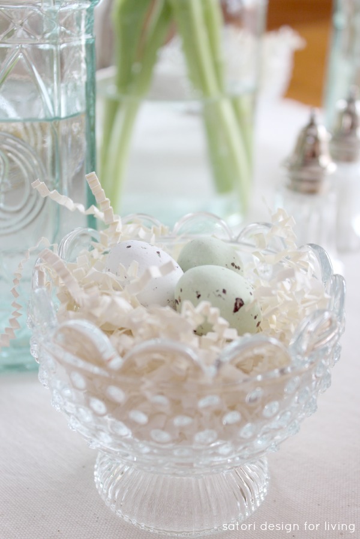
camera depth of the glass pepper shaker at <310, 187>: 0.562 m.
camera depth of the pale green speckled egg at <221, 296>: 0.379 m.
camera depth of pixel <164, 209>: 0.640 m.
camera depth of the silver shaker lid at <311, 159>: 0.555 m.
